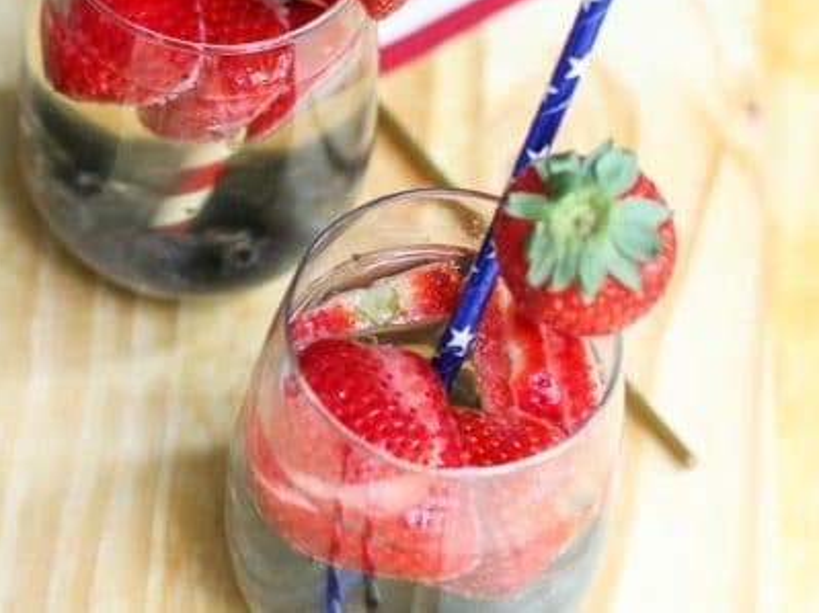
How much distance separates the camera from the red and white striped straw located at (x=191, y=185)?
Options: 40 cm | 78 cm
78 cm
